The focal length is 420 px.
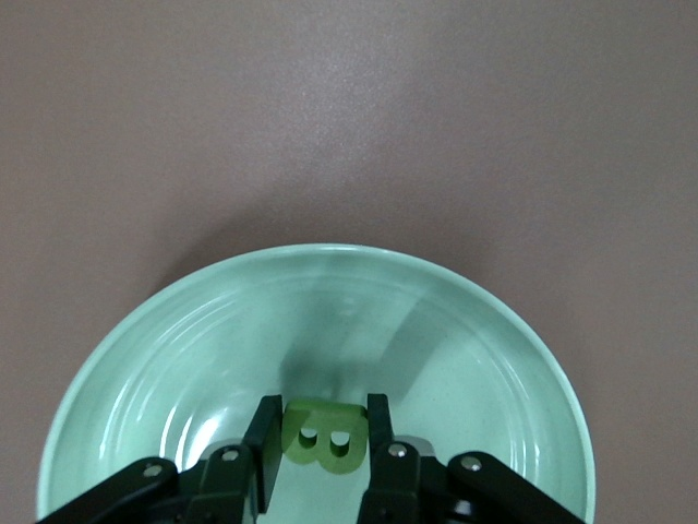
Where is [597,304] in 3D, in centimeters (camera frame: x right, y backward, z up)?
(9.9, -17.0, -1.6)

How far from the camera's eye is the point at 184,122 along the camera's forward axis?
0.498 feet

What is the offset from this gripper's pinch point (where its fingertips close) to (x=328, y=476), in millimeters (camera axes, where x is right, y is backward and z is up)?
(1, -9, -28)

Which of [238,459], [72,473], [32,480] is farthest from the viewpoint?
[32,480]

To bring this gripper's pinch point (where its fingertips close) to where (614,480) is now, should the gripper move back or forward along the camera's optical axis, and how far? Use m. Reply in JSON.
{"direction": "forward", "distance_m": 0.019}

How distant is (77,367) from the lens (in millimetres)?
165

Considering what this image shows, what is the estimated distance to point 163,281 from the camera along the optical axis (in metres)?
0.161

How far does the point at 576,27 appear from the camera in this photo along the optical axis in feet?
0.499

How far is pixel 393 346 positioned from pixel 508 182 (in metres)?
0.077

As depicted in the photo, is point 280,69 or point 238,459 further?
point 280,69

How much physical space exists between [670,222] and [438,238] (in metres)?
0.093

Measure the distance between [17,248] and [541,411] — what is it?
0.674ft

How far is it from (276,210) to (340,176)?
2.7 centimetres

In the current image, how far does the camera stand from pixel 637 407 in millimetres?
178

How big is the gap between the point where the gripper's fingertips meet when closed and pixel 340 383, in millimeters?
14

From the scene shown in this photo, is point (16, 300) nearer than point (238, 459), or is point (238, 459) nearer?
point (238, 459)

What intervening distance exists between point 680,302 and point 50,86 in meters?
0.254

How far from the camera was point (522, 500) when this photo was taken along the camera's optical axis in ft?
0.309

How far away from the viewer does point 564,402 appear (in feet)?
0.488

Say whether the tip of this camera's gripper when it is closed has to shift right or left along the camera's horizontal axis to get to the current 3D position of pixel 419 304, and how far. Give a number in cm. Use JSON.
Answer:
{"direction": "right", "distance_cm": 3.6}

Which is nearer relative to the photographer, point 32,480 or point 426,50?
point 426,50

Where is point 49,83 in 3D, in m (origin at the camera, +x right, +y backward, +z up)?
(-0.107, -0.148, 0.064)

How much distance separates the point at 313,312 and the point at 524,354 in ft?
0.255

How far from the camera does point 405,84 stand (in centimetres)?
15.3

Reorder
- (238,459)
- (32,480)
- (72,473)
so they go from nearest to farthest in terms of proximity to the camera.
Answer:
(238,459)
(72,473)
(32,480)

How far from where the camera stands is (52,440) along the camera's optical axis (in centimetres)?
13.9

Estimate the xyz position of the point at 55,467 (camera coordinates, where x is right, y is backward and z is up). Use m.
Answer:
(-0.102, -0.143, -0.070)
